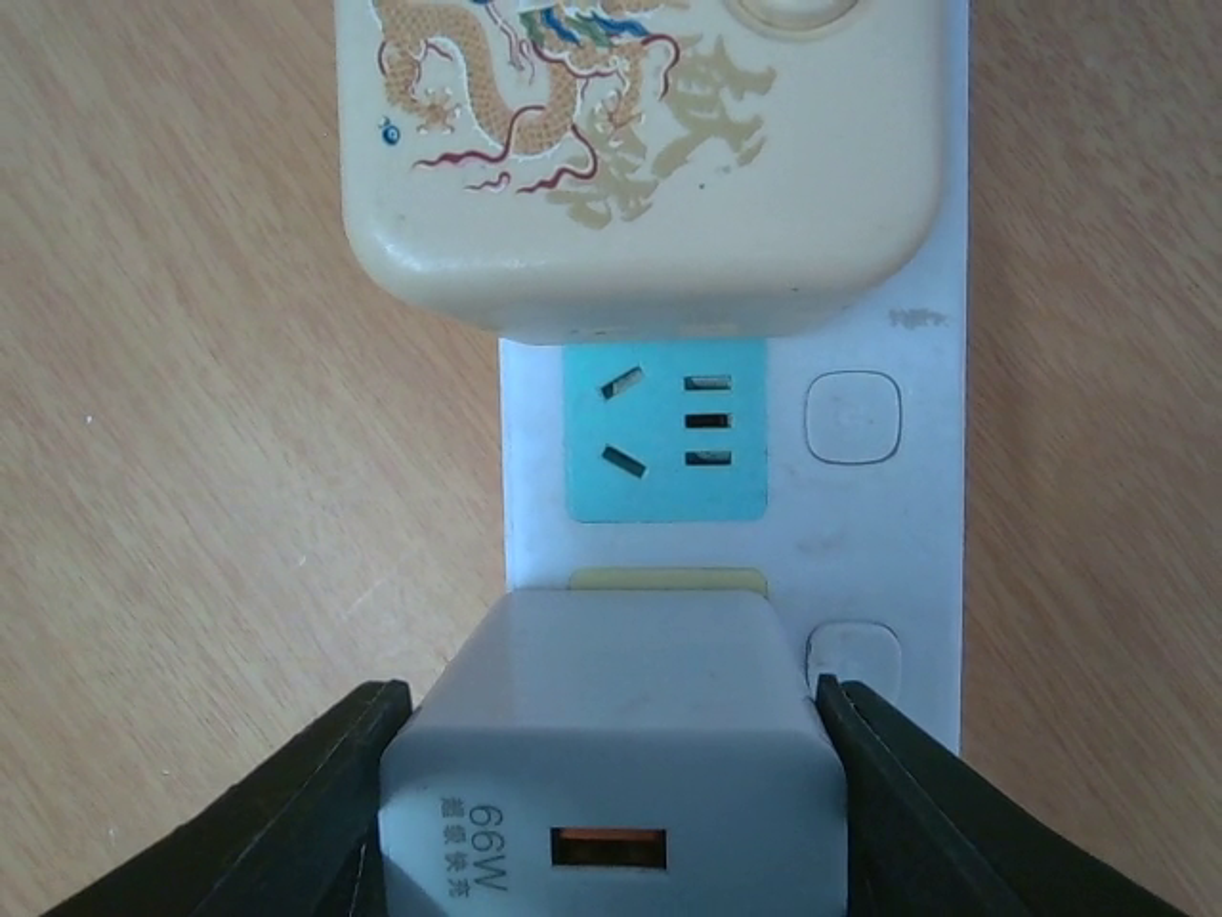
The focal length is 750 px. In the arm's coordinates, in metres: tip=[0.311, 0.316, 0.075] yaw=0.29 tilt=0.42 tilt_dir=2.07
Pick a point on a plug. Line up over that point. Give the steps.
Plug: pixel (617, 753)
Going straight down, the gripper lands at: (610, 719)
Offset right in the image ≈ 0.003 m
Offset up in the image ≈ 0.003 m
Image right, in the arm's axes = (cos(yaw), sin(yaw)) = (cos(0.29), sin(0.29)) = (0.958, 0.286)
Image up, in the arm's axes = (-sin(yaw), cos(yaw)) = (-0.286, 0.958)
Move = offset right × image right + offset up × image up = 0.003 × (0.958, 0.286) + 0.003 × (-0.286, 0.958) = (0.002, 0.004) m
Goal = tip + move = (0.311, 0.316) + (0.002, 0.004) = (0.313, 0.320) m
Distance to move = √(0.002² + 0.004²) = 0.004 m
Already lined up (within 0.02 m)? 0.004 < 0.02, so yes
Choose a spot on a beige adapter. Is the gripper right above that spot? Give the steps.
Beige adapter: pixel (579, 170)
Going straight down, the gripper lands at: (610, 719)
Offset right in the image ≈ 0.001 m
Offset up in the image ≈ 0.059 m
Image right, in the arm's axes = (cos(yaw), sin(yaw)) = (cos(0.29), sin(0.29)) = (0.958, 0.286)
Image up, in the arm's axes = (-sin(yaw), cos(yaw)) = (-0.286, 0.958)
Move = offset right × image right + offset up × image up = 0.001 × (0.958, 0.286) + 0.059 × (-0.286, 0.958) = (-0.016, 0.057) m
Goal = tip + move = (0.311, 0.316) + (-0.016, 0.057) = (0.295, 0.373) m
Distance to move = √((-0.016)² + 0.057²) = 0.059 m
Lined up (within 0.02 m)? 0.059 ≥ 0.02, so no
